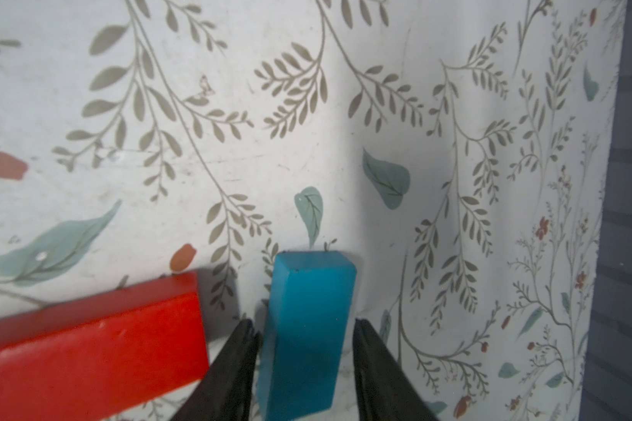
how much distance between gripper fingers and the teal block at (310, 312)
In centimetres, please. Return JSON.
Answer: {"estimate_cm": 0.8}
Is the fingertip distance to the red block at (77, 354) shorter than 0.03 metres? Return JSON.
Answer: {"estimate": false}
